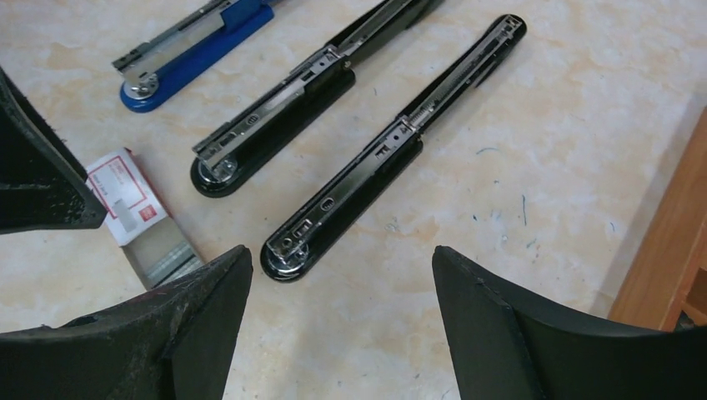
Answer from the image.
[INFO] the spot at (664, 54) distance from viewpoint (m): 0.321
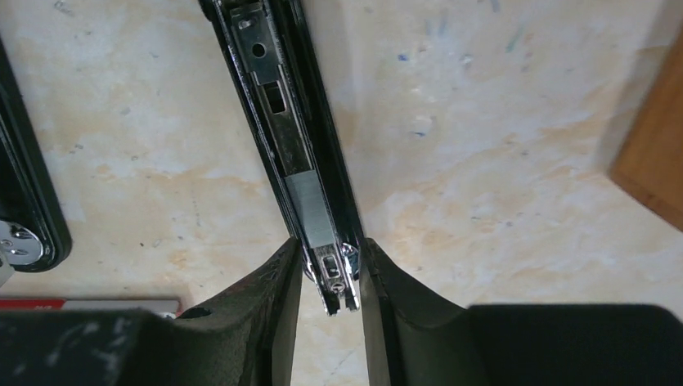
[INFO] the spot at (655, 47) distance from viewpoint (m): 0.143
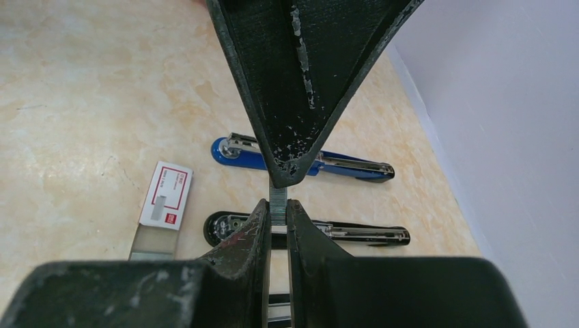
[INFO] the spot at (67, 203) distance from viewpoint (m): 0.271
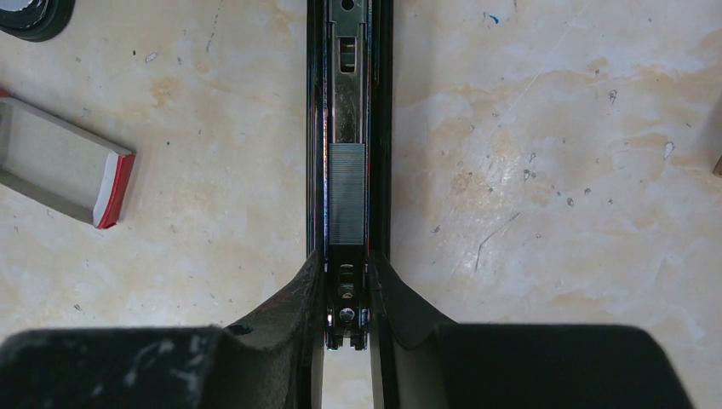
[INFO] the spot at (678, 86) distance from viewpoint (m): 0.134
